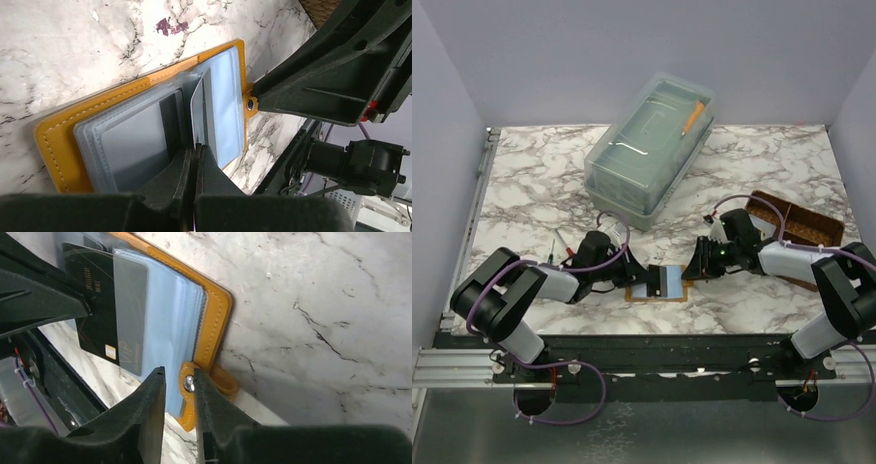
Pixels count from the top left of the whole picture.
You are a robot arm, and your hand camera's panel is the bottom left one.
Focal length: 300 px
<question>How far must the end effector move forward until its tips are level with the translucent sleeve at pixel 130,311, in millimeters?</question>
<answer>45 mm.</answer>
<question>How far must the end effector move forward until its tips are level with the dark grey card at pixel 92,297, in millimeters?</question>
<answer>58 mm.</answer>
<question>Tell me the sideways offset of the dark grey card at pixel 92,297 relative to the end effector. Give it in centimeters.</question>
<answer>5.6 cm left.</answer>
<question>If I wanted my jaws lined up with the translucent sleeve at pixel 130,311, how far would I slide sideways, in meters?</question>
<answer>0.031 m left.</answer>
